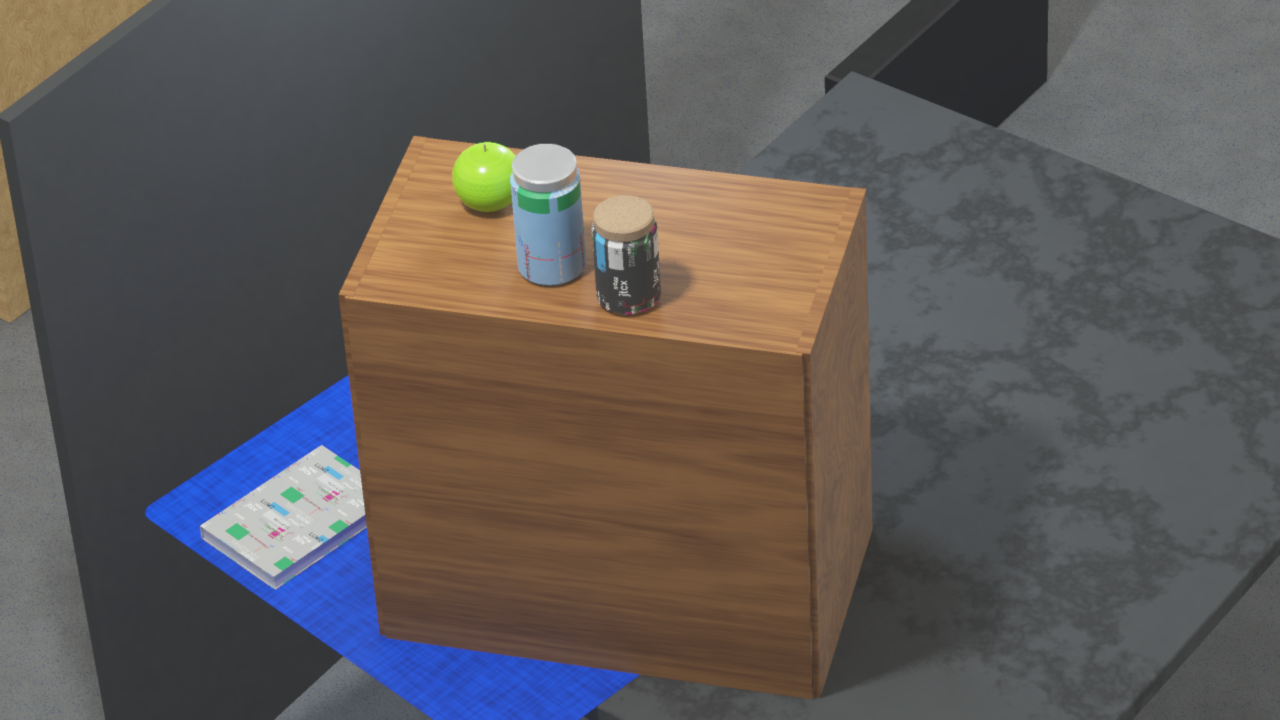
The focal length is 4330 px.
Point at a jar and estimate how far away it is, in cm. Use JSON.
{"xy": [626, 255], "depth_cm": 446.2}
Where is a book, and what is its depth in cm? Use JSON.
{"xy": [291, 518], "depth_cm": 501.8}
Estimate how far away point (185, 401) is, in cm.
532.0
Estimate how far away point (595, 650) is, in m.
4.816
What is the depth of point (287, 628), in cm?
570.3
